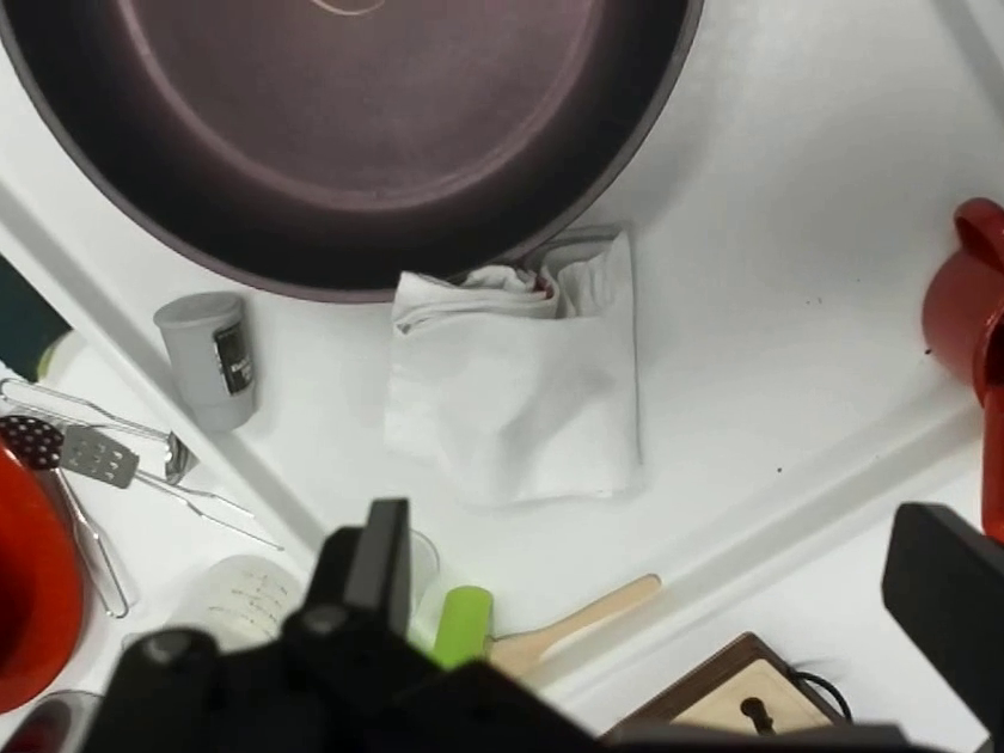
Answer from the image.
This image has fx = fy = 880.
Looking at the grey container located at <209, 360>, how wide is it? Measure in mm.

My estimate is 43 mm.

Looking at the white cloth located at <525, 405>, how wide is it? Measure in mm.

My estimate is 129 mm.

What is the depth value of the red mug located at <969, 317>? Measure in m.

The camera is 0.394 m from the red mug located at <969, 317>.

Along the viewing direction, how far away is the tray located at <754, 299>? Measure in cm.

Estimated at 45.8 cm.

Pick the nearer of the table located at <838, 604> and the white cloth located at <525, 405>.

The white cloth, by the look of it.

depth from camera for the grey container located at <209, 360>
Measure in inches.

The depth is 18.4 in.

